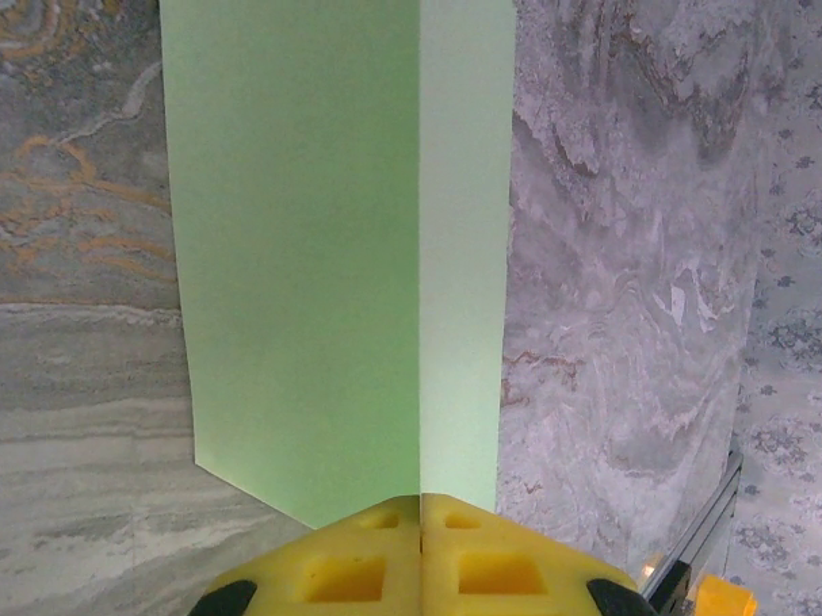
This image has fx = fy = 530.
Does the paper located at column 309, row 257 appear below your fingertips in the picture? no
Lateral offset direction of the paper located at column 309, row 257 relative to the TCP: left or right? left
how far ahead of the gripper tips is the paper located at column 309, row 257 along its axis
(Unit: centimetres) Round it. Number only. 1
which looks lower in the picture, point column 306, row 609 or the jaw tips point column 306, row 609
